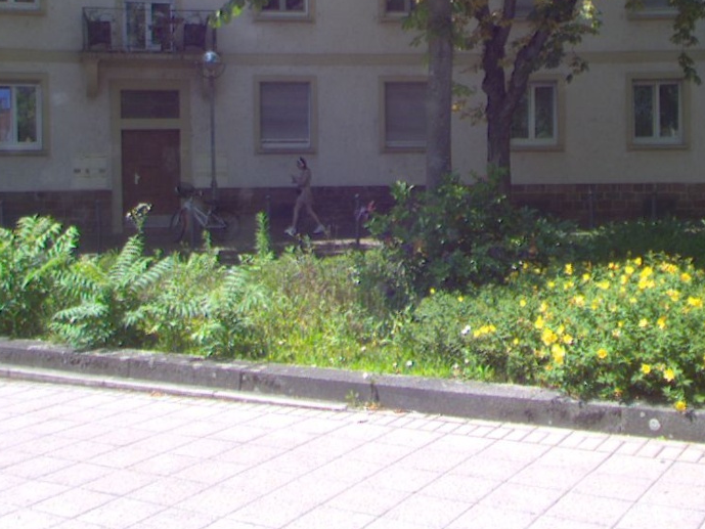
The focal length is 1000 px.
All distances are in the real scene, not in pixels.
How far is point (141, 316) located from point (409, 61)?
17511 millimetres

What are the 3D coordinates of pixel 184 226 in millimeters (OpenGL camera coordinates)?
(-3447, 763, -20668)

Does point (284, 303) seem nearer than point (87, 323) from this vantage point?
No

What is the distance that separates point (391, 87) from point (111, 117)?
22.0ft

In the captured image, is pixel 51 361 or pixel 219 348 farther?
pixel 51 361

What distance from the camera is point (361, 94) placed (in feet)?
78.7

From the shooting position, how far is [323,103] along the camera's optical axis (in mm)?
23891

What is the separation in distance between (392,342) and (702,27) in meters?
19.4

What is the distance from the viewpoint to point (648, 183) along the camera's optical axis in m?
24.2

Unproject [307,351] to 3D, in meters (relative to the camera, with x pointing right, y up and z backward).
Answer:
(-0.32, -0.59, -7.21)

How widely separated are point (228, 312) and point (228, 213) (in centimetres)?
1343

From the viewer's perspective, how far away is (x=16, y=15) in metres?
22.2

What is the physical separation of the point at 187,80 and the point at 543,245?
55.2 feet

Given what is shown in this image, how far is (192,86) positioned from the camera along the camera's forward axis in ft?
76.6

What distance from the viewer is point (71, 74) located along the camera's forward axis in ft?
74.2

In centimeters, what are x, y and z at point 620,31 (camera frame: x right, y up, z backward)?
(646, 541, -2391)

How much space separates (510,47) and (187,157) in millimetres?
8164

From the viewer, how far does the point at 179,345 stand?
7.51 metres

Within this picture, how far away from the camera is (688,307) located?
18.1 feet

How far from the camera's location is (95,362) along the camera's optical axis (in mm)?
7288

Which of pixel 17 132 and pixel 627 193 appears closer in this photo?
pixel 17 132

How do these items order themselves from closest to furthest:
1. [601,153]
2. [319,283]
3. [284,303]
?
[284,303]
[319,283]
[601,153]

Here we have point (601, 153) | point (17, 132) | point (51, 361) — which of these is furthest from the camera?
point (601, 153)
